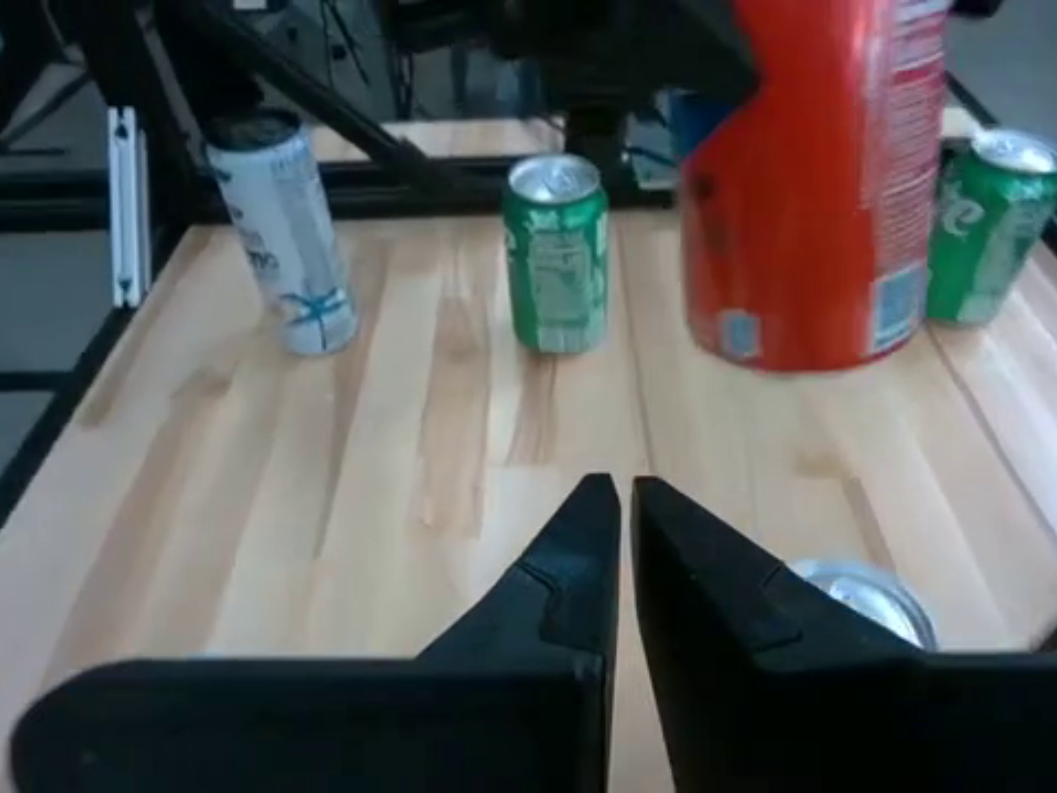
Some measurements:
the green can near column 558, row 201 span: 12.7cm.
the green can near column 558, row 201 physical width: 6.2cm.
the green can near column 558, row 201 observed depth: 41.8cm.
line length the green can near column 558, row 201 to the red can near column 811, row 164: 27.5cm.
